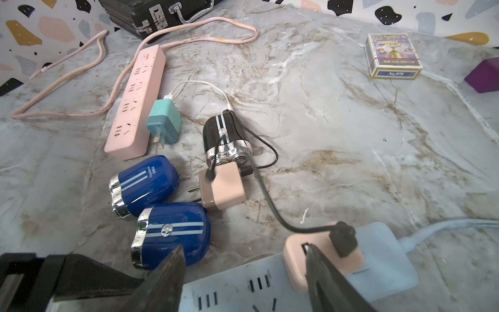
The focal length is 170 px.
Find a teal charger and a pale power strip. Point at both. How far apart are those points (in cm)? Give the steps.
Teal charger: at (163, 119), depth: about 22.4 cm
Pale power strip: at (127, 142), depth: about 22.4 cm
Gap across the image: about 5.5 cm
Depth gap = 22.4 - 22.4 = 0.0 cm
Straight-line distance = sqrt(gap across the image^2 + depth gap^2) = sqrt(5.5^2 + 0.0^2) = 5.5 cm
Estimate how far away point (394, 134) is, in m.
0.220
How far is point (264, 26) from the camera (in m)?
0.390
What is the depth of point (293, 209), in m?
0.188
